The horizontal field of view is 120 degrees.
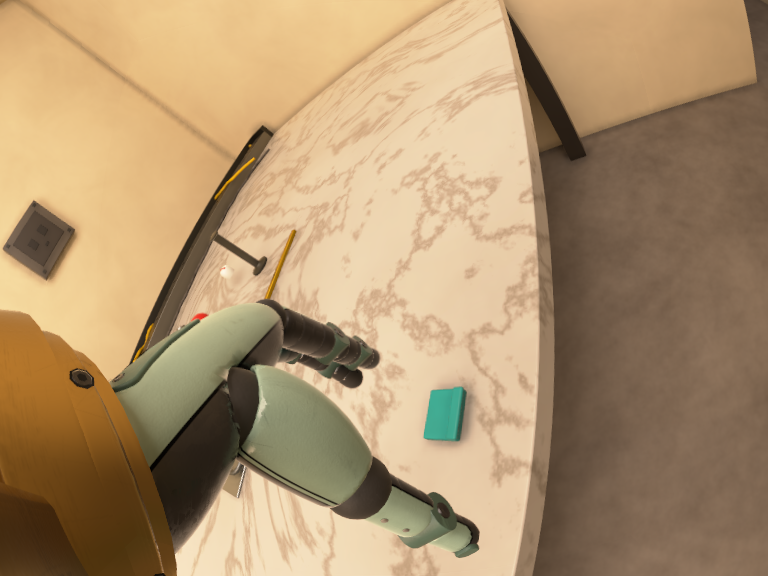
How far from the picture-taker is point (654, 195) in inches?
36.81

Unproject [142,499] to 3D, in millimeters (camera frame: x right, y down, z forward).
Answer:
(-32, 28, 36)

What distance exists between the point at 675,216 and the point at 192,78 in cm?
198.8

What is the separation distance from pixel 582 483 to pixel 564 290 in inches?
22.61

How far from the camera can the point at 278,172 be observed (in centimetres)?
104.9

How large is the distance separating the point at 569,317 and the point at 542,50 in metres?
0.92

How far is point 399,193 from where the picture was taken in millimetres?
481

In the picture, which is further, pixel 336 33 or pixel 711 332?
pixel 336 33

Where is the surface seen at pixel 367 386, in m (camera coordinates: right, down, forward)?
(-0.016, 0.094, 0.339)

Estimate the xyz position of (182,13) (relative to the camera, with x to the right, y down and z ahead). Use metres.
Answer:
(-0.827, -1.126, 1.039)

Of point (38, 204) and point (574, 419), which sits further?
point (38, 204)

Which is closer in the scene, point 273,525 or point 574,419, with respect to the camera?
point 273,525

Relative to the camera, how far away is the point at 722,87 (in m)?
0.82

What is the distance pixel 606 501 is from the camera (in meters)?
0.65

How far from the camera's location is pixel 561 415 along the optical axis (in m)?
0.86

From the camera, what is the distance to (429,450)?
258 mm

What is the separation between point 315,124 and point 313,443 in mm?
1159

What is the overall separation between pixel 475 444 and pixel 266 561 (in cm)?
26.8

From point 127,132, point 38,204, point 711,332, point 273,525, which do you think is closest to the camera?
point 273,525

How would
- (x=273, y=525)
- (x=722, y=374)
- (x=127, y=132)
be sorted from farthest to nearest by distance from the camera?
(x=127, y=132), (x=722, y=374), (x=273, y=525)

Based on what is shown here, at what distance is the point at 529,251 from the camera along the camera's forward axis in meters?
0.29

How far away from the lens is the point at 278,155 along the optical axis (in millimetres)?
1203

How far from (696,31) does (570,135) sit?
0.68 m
